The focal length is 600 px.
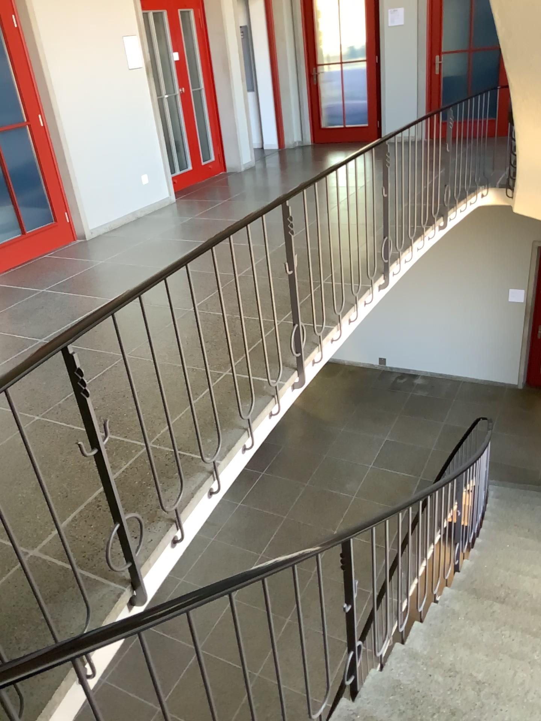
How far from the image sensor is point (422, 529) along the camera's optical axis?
3.20 metres

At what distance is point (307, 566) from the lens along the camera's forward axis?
6.59 feet

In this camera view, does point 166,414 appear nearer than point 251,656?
No

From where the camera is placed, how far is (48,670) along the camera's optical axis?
167cm

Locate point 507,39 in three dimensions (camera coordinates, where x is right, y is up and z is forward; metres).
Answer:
(1.07, 1.41, 2.68)

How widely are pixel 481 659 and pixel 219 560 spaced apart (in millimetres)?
1487

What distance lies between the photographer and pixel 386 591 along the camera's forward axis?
9.10 feet

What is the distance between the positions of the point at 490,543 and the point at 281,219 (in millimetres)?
3493

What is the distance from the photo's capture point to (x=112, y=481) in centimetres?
237

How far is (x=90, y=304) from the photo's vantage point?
430 centimetres

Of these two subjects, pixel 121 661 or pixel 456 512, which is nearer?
pixel 121 661

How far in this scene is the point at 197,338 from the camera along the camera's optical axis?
221cm

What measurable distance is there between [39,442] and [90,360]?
67cm

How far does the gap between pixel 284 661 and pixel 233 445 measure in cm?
97

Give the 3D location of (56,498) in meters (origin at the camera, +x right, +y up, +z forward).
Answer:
(-0.83, -0.57, 2.31)

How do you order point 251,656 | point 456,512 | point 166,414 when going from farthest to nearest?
point 456,512, point 166,414, point 251,656

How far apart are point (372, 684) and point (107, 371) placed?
1.95 metres

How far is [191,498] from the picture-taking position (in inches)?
94.3

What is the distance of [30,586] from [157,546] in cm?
42

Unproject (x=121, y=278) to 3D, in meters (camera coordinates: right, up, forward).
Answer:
(-1.17, 0.59, 4.73)

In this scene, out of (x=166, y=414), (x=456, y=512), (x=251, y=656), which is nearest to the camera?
(x=251, y=656)

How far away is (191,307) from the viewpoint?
89.3 inches
